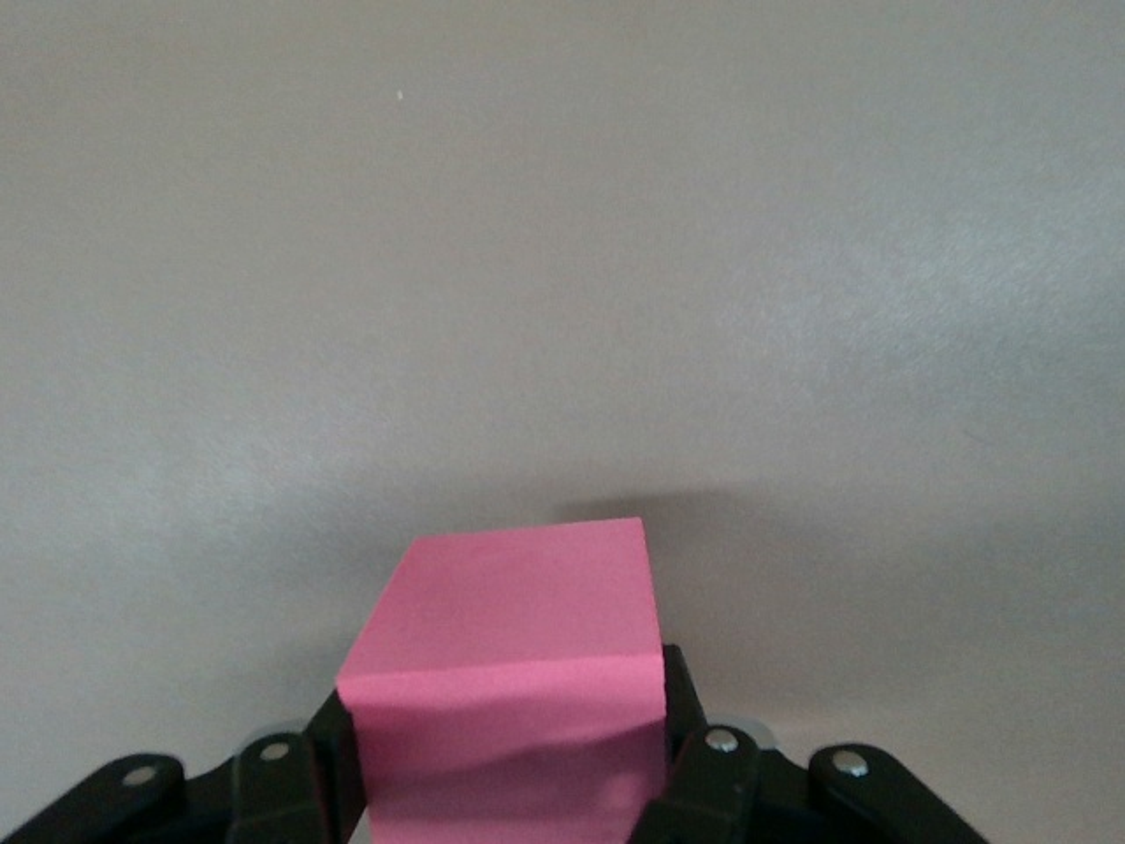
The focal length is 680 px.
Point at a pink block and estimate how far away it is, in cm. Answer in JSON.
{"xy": [501, 677], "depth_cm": 11.5}
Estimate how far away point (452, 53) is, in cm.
22.5
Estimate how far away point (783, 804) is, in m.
0.104
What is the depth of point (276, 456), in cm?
23.5
